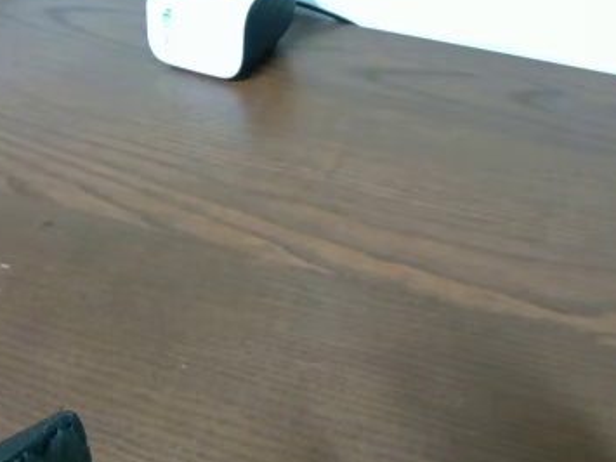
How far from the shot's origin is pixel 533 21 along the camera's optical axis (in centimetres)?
53.1

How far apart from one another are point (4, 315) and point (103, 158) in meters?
0.136

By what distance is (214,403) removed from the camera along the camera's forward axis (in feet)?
0.780

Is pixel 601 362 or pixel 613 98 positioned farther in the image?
pixel 613 98

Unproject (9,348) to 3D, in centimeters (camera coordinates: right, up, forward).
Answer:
(-13.3, -5.3, 26.1)

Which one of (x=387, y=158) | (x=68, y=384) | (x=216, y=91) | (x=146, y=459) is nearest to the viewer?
(x=146, y=459)

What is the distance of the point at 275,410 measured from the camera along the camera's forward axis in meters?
0.235

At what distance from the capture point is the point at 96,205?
13.48 inches

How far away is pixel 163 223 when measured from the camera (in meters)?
0.330

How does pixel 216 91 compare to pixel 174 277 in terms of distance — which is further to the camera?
pixel 216 91

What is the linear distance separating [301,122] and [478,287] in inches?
7.72

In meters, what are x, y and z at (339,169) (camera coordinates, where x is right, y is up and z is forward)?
(0.022, 0.041, 0.377)

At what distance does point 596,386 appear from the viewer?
0.243 meters

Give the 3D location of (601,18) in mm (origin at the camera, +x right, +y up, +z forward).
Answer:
(271, 197, 505)

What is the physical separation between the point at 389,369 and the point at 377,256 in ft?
0.251

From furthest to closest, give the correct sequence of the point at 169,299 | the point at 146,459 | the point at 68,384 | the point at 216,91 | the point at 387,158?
the point at 216,91
the point at 387,158
the point at 169,299
the point at 68,384
the point at 146,459

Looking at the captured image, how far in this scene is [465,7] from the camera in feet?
1.786

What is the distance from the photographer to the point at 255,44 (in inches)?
18.72

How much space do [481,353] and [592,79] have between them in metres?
0.359

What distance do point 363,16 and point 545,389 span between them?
450 millimetres

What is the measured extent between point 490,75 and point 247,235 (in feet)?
0.976

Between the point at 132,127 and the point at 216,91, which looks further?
the point at 216,91

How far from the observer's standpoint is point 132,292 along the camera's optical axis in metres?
0.287
